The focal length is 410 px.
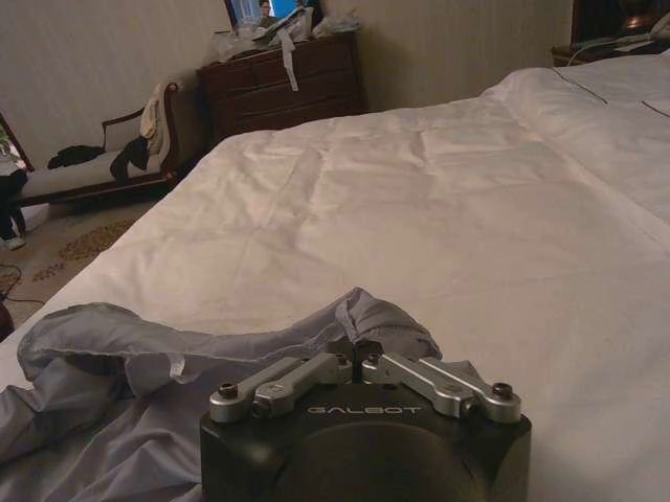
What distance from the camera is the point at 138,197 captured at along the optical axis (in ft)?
11.86

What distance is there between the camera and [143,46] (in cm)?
339.2

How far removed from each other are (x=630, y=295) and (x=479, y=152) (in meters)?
0.59

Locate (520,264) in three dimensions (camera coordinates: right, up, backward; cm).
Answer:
(26.2, -1.4, -56.2)

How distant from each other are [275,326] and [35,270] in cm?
280.9

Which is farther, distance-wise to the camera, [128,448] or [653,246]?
[653,246]

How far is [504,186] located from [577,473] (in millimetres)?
557

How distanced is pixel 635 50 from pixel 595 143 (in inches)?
50.92

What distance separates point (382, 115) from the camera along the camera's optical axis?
154.3 cm

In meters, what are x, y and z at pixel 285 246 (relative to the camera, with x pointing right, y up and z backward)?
(-0.083, 0.014, -0.758)

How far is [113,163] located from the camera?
10.349 feet

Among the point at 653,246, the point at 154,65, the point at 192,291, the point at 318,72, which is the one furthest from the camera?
the point at 154,65

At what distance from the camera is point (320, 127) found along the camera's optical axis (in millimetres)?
1567

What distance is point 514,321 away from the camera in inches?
18.75

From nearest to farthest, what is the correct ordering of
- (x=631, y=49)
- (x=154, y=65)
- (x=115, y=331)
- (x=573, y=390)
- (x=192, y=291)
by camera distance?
1. (x=573, y=390)
2. (x=115, y=331)
3. (x=192, y=291)
4. (x=631, y=49)
5. (x=154, y=65)

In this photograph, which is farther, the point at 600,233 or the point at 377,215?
the point at 377,215

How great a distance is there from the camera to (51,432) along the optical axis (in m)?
0.41

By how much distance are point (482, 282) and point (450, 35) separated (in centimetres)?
325.1

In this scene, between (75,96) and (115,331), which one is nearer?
(115,331)

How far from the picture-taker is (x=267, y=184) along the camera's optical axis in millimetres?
1094

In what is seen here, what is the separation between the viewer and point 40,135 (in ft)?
12.64

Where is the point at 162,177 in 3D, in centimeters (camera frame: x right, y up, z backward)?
(-127.9, 58.7, -311.3)

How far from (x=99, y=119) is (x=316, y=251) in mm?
3869
